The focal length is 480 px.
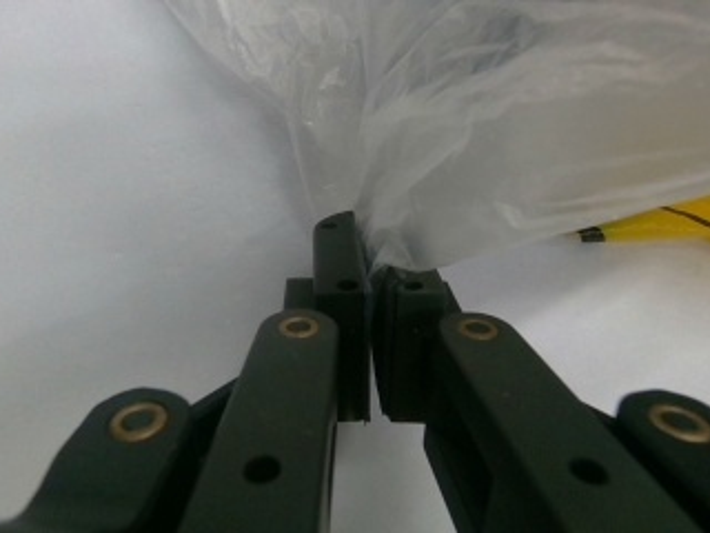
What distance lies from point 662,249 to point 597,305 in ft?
0.09

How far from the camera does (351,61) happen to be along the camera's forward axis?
0.368 ft

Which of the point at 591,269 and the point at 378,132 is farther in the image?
the point at 591,269

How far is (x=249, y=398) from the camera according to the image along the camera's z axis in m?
0.06

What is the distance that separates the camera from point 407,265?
0.10 metres

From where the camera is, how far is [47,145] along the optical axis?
4.24 inches

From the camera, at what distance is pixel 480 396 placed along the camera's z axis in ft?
0.21

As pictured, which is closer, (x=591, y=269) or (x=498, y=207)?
(x=498, y=207)

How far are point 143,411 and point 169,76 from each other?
9.6 cm

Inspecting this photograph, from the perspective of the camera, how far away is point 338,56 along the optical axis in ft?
0.37

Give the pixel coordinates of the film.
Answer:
(524,134)

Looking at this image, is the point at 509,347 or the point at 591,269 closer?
the point at 509,347

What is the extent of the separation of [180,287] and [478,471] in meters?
0.07

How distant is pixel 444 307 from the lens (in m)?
0.09

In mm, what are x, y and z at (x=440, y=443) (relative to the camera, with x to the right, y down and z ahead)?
(14, 28, 78)

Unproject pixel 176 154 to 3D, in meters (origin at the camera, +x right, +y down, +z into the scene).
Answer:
(-0.045, -0.028, 0.118)

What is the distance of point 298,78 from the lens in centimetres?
11.1

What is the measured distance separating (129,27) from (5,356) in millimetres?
88
